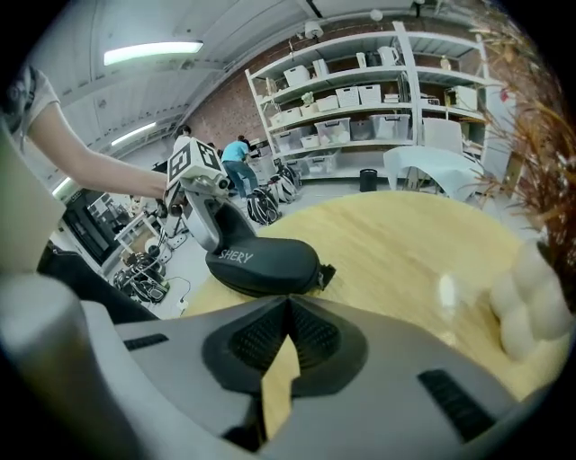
Could you work out the distance between the point at <350, 149> and the case at <262, 265>? In metres, please. Just the number. 2.44
